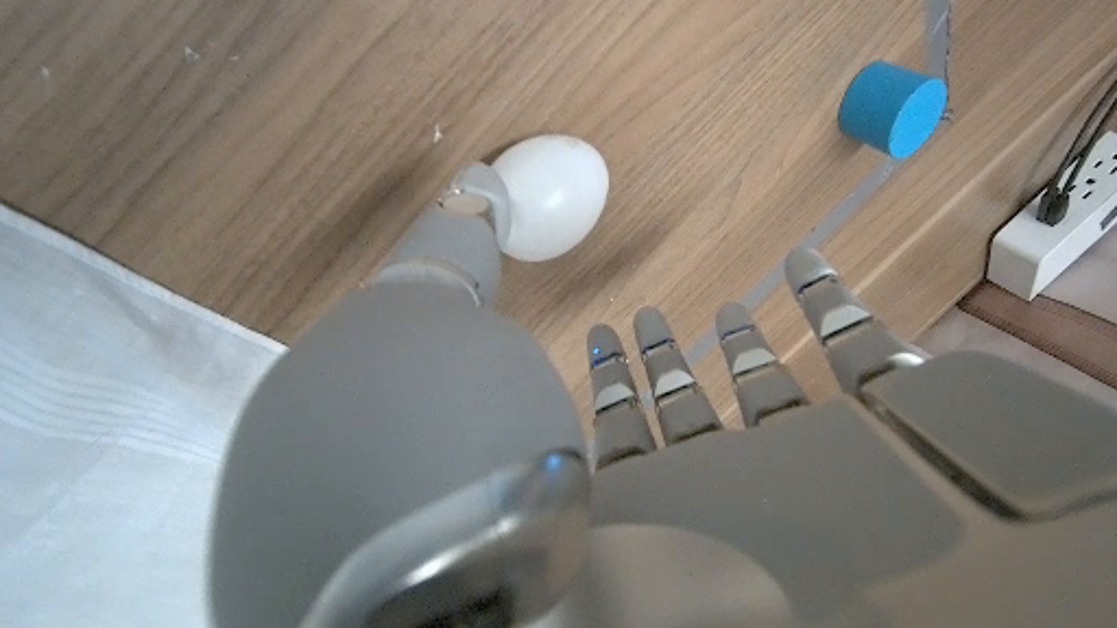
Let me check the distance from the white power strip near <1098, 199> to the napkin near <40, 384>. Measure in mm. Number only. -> 729
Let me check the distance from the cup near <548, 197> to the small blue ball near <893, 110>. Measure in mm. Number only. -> 199
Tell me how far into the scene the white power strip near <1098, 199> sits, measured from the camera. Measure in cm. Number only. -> 45.4
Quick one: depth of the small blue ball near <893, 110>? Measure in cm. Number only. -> 25.6
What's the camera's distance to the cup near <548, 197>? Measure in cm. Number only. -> 18.0
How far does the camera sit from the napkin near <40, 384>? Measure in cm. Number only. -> 16.6
